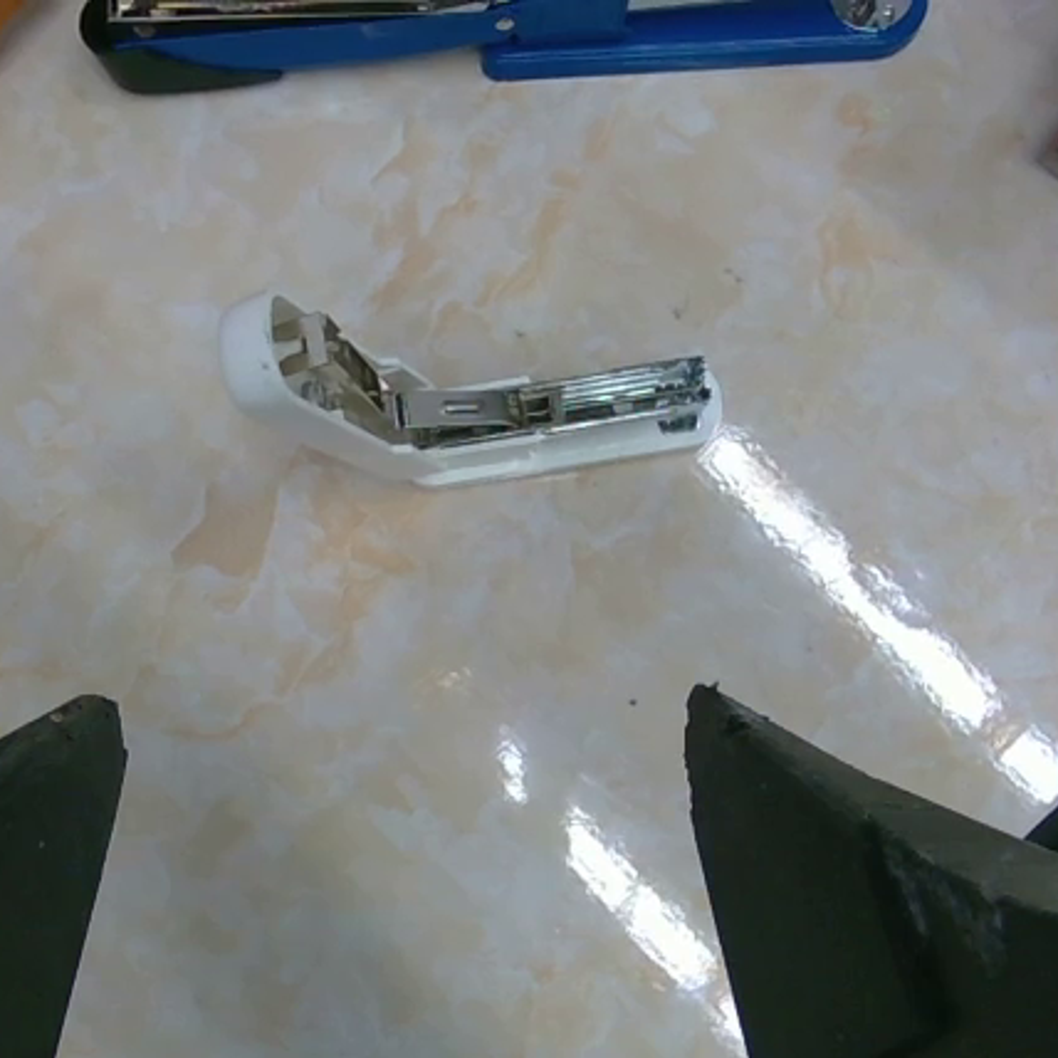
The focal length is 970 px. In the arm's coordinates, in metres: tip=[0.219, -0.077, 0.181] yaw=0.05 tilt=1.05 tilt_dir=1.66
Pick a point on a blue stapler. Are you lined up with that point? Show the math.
Blue stapler: at (161, 48)
Spot straight below the gripper: (443, 744)
Gap right in the image ≈ -0.091 m
Gap up in the image ≈ 0.233 m
Image right, in the arm's axes = (cos(yaw), sin(yaw)) = (cos(0.05), sin(0.05)) = (0.999, 0.050)
Image up, in the arm's axes = (-sin(yaw), cos(yaw)) = (-0.050, 0.999)
Move = gap right × image right + gap up × image up = -0.091 × (0.999, 0.050) + 0.233 × (-0.050, 0.999) = (-0.103, 0.228) m
Goal = tip + move = (0.219, -0.077) + (-0.103, 0.228) = (0.116, 0.151) m
Distance to move = √((-0.103)² + 0.228²) = 0.250 m
Lined up (within 0.02 m)? 0.250 ≥ 0.02, so no
